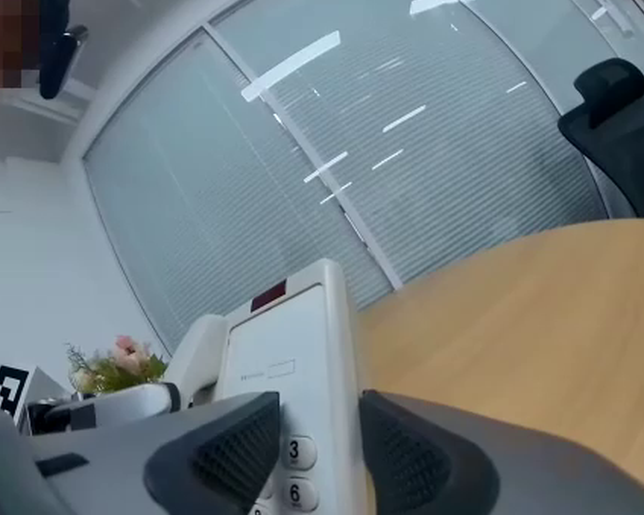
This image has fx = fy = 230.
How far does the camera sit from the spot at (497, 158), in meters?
0.745 m
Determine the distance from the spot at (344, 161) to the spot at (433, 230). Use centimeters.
41.0 cm
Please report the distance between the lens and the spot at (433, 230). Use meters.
0.793 m
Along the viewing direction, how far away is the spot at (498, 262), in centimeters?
46.2 cm
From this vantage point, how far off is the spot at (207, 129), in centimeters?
88.7 cm
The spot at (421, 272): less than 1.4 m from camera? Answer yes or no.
Yes
